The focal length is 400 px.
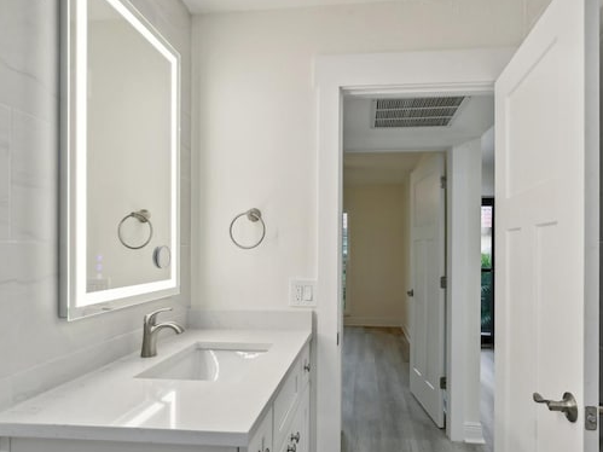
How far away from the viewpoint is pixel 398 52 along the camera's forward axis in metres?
1.72

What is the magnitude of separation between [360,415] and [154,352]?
2.08m

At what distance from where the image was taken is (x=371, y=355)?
4.70 m

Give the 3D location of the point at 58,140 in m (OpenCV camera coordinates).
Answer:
(-0.66, -0.23, 1.13)

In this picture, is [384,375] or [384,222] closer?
[384,375]

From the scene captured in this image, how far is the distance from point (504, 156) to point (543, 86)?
1.29ft

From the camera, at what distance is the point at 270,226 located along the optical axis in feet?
5.92

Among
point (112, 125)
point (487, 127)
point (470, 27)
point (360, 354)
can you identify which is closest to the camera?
point (112, 125)

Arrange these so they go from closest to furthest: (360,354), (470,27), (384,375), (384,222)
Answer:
(470,27) → (384,375) → (360,354) → (384,222)

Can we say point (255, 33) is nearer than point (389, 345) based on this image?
Yes

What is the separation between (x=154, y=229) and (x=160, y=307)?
12.9 inches

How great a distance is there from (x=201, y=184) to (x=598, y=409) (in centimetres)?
164

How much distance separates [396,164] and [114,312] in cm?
407

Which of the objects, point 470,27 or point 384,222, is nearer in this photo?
point 470,27

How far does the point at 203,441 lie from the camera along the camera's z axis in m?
0.84

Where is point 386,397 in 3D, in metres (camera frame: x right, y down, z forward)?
(0.73, 1.47, 3.35)

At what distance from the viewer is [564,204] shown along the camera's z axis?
983 mm

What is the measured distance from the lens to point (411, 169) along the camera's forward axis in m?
5.10

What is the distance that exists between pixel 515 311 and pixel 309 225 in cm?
88

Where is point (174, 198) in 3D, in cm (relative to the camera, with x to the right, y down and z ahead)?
(-53, -11, 172)

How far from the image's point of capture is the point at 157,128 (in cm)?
161

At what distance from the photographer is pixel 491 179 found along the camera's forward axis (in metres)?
5.44

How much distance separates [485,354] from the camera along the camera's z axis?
4848 millimetres
